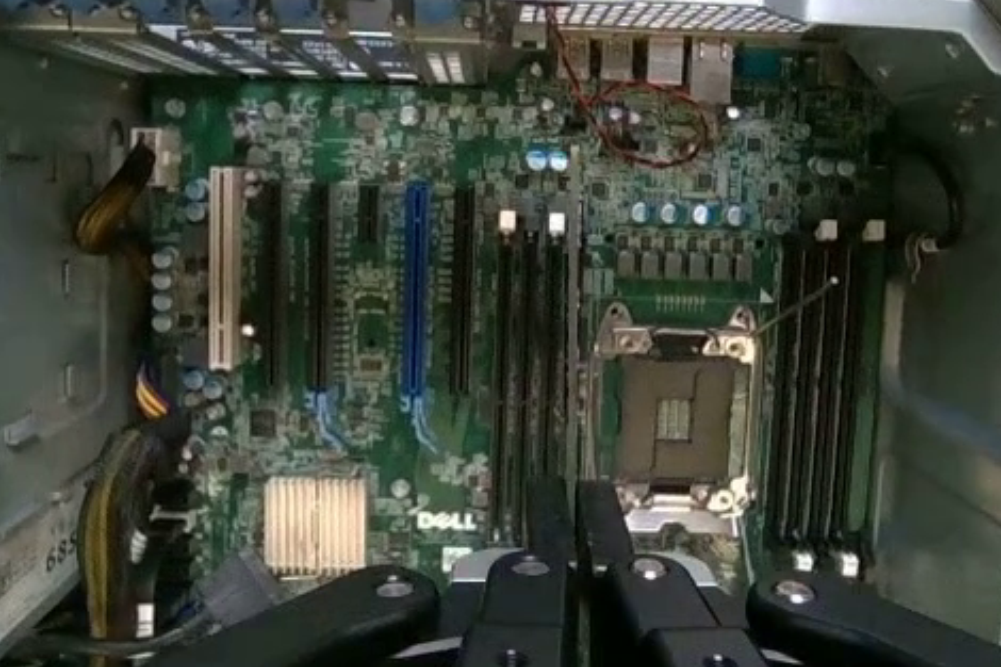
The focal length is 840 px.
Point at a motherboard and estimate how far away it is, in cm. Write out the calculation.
Location: (433, 297)
Endpoints: (152, 316), (878, 298)
Span in the image = √((878 − 152)² + (316 − 298)²) = 726 px
Real span ≈ 31.7 cm
Depth = focal length × real span / span in the image = 840 × 31.7 / 726 = 36.7 cm
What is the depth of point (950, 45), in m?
0.240
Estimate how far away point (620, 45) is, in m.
0.342
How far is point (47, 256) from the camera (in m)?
0.297
